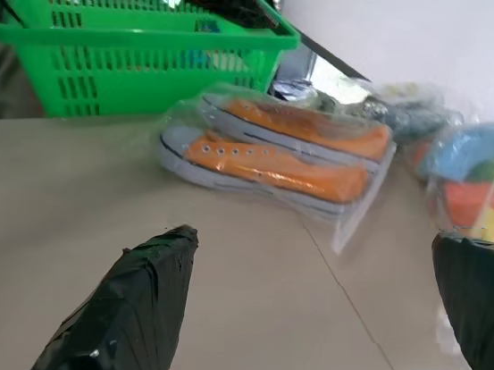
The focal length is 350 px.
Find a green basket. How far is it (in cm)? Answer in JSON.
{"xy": [97, 57], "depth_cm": 45.0}
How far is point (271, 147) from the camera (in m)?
0.430
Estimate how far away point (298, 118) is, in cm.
45.2
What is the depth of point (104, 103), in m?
0.500
